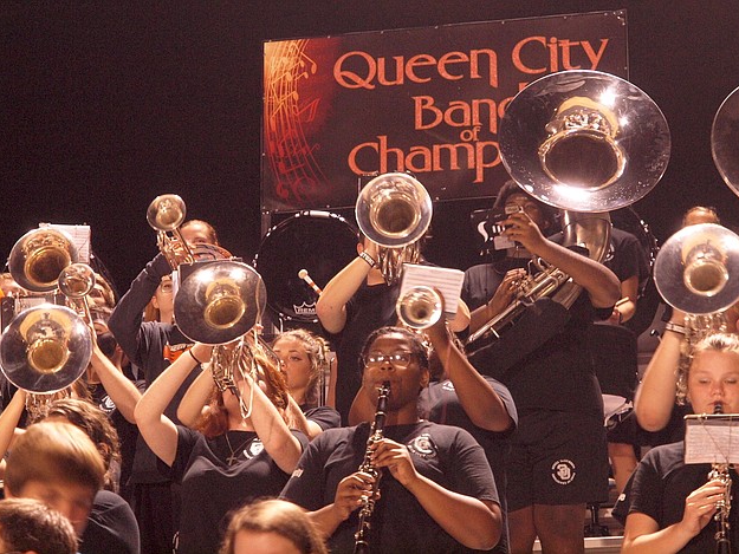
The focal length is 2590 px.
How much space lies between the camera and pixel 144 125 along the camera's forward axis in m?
15.1

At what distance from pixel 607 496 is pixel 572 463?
163 millimetres

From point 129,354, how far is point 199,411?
4.05 feet

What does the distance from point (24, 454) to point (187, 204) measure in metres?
8.50

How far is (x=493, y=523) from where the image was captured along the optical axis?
296 inches

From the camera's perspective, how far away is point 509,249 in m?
9.89

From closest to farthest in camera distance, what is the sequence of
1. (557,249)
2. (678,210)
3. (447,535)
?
(447,535) < (557,249) < (678,210)

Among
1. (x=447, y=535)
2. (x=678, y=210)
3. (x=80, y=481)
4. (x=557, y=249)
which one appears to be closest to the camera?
(x=80, y=481)

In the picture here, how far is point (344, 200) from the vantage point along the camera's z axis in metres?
13.7

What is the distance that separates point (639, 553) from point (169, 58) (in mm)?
8222

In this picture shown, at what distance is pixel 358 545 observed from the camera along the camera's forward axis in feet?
23.9

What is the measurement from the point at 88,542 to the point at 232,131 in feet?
26.0

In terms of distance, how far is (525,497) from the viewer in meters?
9.01

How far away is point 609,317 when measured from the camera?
9698 mm

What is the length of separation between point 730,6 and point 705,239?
5173mm

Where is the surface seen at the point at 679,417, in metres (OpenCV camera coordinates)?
(1.03, 0.47, 8.61)

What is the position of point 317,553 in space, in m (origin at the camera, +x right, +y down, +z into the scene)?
(-0.11, 0.57, 5.38)

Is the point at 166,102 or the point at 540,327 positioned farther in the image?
the point at 166,102

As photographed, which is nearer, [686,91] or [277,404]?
[277,404]

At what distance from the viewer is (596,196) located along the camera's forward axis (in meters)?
9.65

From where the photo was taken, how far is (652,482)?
7.49 m

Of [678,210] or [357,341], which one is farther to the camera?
[678,210]

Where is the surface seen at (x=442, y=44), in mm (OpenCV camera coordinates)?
(386, -1226, 13652)
